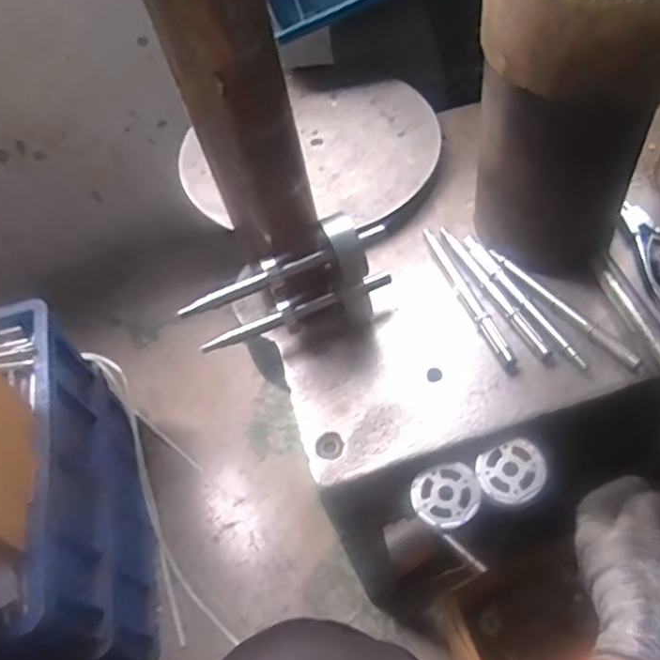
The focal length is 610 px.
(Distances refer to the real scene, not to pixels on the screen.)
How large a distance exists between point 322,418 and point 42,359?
1.397ft

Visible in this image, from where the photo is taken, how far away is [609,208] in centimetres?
49.8

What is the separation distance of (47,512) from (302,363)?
0.355m

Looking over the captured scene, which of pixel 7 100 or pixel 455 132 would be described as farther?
pixel 7 100

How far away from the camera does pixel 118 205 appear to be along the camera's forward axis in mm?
1115

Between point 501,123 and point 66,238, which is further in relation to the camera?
point 66,238

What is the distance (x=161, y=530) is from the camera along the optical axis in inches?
35.11

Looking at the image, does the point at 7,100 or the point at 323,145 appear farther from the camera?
the point at 7,100

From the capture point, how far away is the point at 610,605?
0.340m

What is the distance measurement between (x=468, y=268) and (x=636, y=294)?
143 millimetres

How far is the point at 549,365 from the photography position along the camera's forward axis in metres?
0.471

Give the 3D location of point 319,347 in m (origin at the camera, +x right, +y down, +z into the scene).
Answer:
(-0.006, 0.015, 0.501)

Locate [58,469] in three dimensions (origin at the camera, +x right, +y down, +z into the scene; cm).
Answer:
(-29.5, 15.7, 71.3)

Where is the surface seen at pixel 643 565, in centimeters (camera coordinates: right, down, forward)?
(18.7, 14.1, 33.4)

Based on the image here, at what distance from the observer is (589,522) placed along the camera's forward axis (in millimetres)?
404

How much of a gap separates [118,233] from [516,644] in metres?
0.917

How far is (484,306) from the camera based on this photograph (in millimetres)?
508

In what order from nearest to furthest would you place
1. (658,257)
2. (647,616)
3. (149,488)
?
1. (647,616)
2. (658,257)
3. (149,488)

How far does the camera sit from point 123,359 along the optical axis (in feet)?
3.654

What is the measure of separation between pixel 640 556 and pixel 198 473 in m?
0.721

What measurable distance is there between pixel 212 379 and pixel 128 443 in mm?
177

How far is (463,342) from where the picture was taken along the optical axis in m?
0.499

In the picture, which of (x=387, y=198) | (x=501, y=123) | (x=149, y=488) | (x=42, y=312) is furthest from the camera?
(x=149, y=488)
